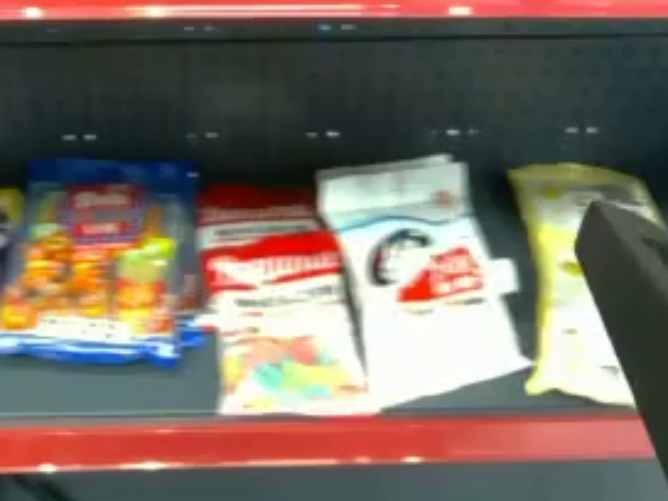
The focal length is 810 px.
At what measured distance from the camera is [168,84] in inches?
29.54

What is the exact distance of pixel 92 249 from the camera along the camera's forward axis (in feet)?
2.316

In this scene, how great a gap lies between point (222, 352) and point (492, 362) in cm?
22.7

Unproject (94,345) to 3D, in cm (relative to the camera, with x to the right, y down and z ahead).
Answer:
(-19.7, 7.9, 64.2)

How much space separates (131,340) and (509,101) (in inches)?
17.27

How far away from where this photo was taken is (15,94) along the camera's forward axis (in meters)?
0.733

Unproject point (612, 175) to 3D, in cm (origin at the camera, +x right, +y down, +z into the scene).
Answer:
(28.3, -7.7, 88.3)

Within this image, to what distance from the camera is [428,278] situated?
0.719m

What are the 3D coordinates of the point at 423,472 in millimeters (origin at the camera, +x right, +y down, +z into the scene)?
(112, 288, 1061)

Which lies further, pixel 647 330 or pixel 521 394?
pixel 521 394

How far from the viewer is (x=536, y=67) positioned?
79.9 centimetres

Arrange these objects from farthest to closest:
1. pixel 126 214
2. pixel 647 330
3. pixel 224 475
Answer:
1. pixel 224 475
2. pixel 126 214
3. pixel 647 330

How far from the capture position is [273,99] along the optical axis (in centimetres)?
78.0

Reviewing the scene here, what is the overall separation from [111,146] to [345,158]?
0.240 m

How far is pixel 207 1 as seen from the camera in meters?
0.359

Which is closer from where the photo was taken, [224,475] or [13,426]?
[13,426]

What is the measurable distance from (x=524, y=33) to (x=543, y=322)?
0.264 meters

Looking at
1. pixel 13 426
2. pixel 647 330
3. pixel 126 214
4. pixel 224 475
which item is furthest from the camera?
pixel 224 475

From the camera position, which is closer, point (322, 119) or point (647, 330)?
point (647, 330)

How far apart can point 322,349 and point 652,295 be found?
1.874ft

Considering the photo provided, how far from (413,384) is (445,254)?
4.91 inches

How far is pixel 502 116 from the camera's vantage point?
836 millimetres

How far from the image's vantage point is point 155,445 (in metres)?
0.645
